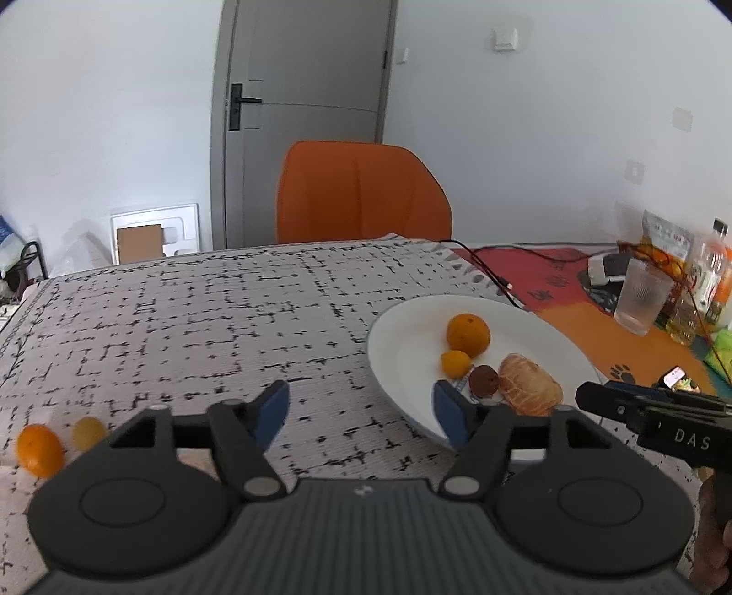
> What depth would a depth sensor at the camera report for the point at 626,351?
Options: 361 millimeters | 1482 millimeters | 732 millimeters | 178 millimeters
361 millimeters
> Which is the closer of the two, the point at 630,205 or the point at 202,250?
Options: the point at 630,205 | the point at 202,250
the point at 630,205
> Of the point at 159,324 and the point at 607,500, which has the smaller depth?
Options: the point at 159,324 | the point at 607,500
the point at 607,500
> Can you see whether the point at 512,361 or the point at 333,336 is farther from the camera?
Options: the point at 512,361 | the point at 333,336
the point at 333,336
